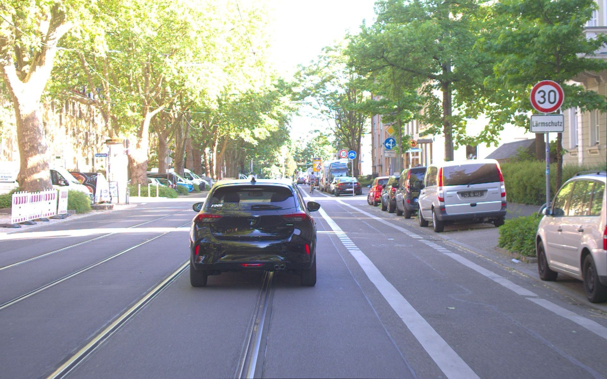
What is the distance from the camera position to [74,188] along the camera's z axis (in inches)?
1713

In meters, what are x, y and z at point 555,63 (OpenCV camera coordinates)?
(4.96, -2.37, 21.19)

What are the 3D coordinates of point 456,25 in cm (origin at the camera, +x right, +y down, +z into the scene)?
(494, -507, 3451)

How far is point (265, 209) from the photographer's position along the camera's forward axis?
13.8 m

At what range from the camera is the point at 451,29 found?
112 ft

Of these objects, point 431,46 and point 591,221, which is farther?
point 431,46

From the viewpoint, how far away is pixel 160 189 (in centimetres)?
7535

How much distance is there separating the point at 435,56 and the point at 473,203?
6736mm

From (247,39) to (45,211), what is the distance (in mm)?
39113

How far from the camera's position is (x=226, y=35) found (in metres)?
73.0

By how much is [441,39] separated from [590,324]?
72.3 feet

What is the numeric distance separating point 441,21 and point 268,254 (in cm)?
2077

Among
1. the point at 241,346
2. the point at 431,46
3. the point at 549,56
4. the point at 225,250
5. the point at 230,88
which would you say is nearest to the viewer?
the point at 241,346

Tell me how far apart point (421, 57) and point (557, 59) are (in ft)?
53.0

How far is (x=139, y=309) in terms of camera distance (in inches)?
489

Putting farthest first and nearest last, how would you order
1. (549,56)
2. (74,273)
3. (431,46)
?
(431,46) → (549,56) → (74,273)

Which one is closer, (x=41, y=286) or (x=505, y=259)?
(x=41, y=286)

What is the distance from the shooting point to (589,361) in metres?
9.40

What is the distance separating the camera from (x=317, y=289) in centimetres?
1417

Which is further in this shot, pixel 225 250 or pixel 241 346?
pixel 225 250

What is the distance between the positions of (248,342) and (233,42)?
2585 inches

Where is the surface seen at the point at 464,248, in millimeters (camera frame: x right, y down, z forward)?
(3592, 1371, 23808)

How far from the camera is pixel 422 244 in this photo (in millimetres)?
24729
